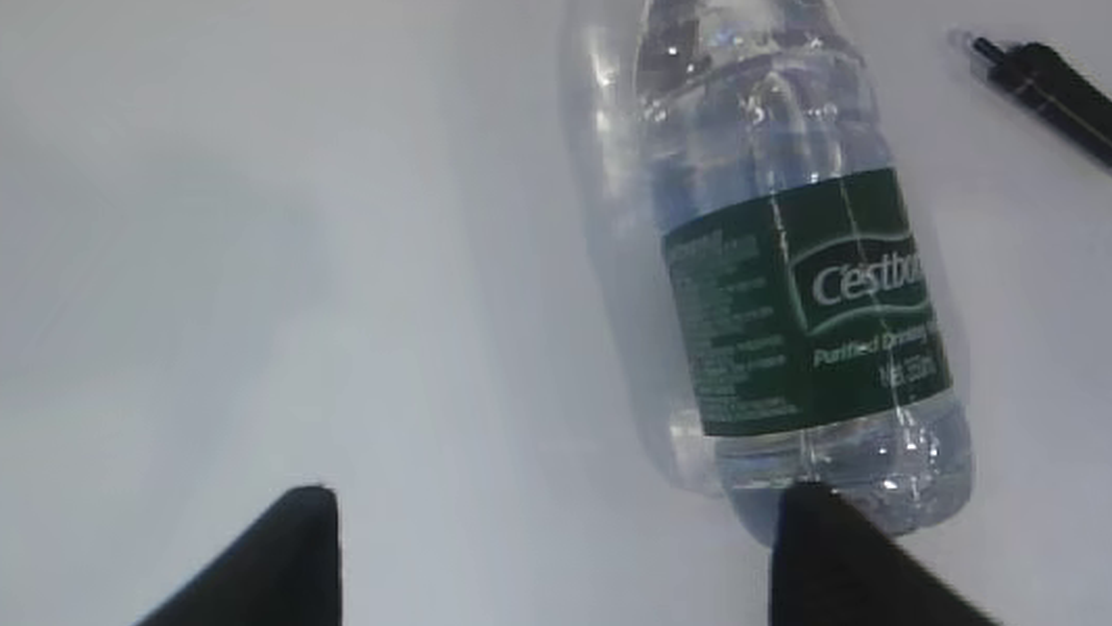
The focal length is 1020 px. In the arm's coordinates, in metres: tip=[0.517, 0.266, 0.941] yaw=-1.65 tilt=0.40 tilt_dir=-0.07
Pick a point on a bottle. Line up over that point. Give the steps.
Bottle: pixel (789, 247)
Going straight down, the gripper lands at: (550, 418)
Error right in the picture ~ 0.054 m
Error up in the picture ~ 0.044 m
Picture right, in the arm's axes = (cos(yaw), sin(yaw)) = (cos(-1.65), sin(-1.65)) = (-0.079, -0.997)
Picture up, in the arm's axes = (-sin(yaw), cos(yaw)) = (0.997, -0.079)
Move = error right * picture right + error up * picture up = 0.054 * (-0.079, -0.997) + 0.044 * (0.997, -0.079) = (0.040, -0.057) m
Target = tip + move = (0.517, 0.266) + (0.040, -0.057) = (0.557, 0.209) m
Length of the move = sqrt(0.040**2 + (-0.057)**2) = 0.070 m
Lined up before the move (within 0.02 m)? 0.070 >= 0.02, so no
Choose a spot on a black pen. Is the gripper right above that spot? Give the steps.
Black pen: pixel (1029, 71)
Going straight down, the gripper lands at: (550, 418)
Error right in the picture ~ 0.131 m
Error up in the picture ~ 0.096 m
Picture right, in the arm's axes = (cos(yaw), sin(yaw)) = (cos(-1.65), sin(-1.65)) = (-0.079, -0.997)
Picture up, in the arm's axes = (-sin(yaw), cos(yaw)) = (0.997, -0.079)
Move = error right * picture right + error up * picture up = 0.131 * (-0.079, -0.997) + 0.096 * (0.997, -0.079) = (0.085, -0.138) m
Target = tip + move = (0.517, 0.266) + (0.085, -0.138) = (0.602, 0.128) m
Length of the move = sqrt(0.085**2 + (-0.138)**2) = 0.162 m
Lined up (within 0.02 m)? 0.162 >= 0.02, so no
